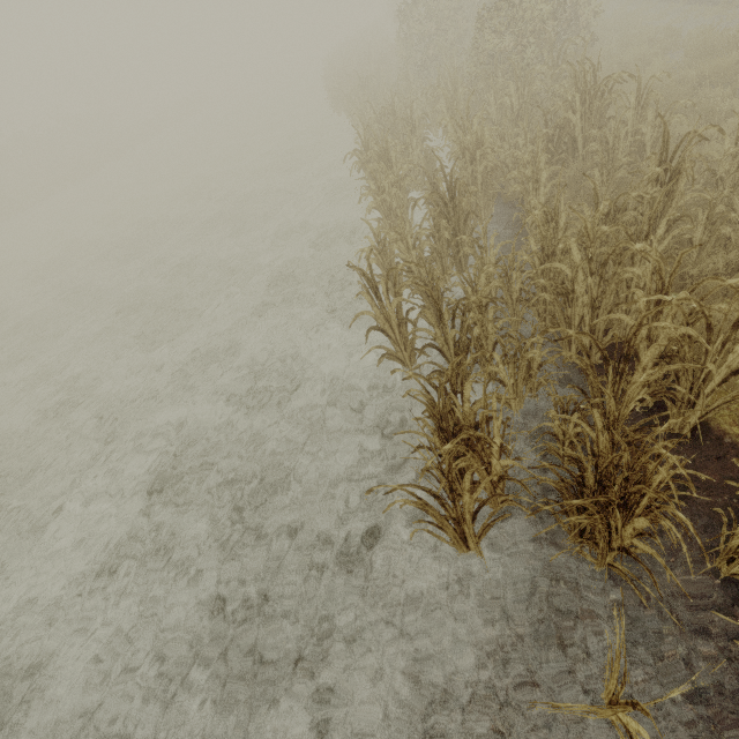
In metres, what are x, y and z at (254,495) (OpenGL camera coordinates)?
(-1.51, -1.66, -4.85)

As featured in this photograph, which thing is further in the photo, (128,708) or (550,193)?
(550,193)

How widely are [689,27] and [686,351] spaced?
1561cm

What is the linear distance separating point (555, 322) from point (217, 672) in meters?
5.11

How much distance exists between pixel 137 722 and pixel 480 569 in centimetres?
356

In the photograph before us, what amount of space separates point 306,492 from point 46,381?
27.3ft

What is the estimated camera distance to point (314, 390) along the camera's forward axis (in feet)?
19.2

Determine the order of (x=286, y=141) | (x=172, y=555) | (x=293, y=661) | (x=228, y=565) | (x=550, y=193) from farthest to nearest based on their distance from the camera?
(x=286, y=141), (x=550, y=193), (x=172, y=555), (x=228, y=565), (x=293, y=661)

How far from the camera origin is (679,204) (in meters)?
4.36

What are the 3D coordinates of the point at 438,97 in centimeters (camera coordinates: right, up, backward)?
(207, 819, -1113)

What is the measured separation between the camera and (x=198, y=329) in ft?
27.7

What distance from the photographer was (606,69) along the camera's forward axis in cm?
1078

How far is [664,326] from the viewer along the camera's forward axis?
3006 millimetres

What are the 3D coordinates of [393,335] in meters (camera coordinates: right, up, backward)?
(0.32, 0.46, -4.99)

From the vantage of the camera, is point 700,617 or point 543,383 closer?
point 700,617

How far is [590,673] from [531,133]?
938 cm

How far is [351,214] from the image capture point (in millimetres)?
10422

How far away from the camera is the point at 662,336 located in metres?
3.08

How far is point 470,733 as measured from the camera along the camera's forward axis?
2.77m

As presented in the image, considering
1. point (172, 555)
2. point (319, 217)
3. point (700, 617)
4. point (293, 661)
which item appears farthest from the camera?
point (319, 217)

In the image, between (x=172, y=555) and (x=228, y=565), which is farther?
(x=172, y=555)

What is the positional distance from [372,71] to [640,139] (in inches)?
695
